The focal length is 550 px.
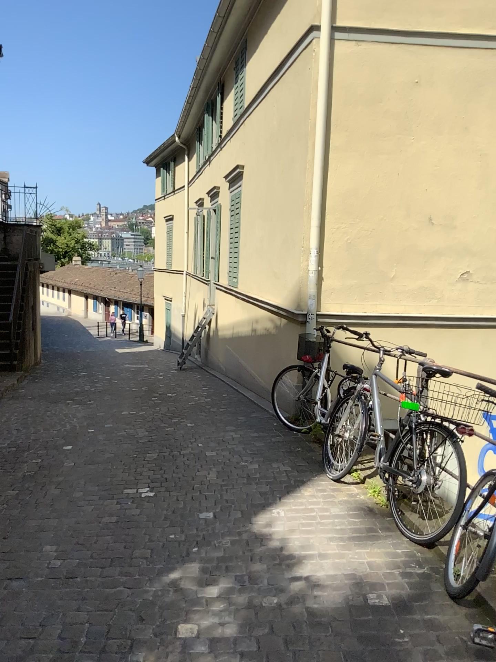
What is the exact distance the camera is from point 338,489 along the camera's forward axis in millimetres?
4004

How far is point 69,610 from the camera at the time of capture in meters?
2.53

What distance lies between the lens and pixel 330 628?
2359 millimetres

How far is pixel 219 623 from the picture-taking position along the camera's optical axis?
7.91 feet

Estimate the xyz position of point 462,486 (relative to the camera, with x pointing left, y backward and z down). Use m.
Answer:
(-1.16, -2.98, 0.85)

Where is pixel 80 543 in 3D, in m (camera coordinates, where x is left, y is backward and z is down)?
(0.98, -3.19, 1.24)

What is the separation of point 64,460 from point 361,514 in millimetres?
2559

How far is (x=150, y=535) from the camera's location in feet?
10.7

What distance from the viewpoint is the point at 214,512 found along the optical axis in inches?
142

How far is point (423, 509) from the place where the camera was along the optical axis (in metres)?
3.52

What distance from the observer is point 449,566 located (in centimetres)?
279

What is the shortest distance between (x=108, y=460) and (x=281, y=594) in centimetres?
249

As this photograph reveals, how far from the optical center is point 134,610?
252 centimetres

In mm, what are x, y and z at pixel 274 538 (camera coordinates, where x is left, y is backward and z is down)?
(-146, -3234, 1226)
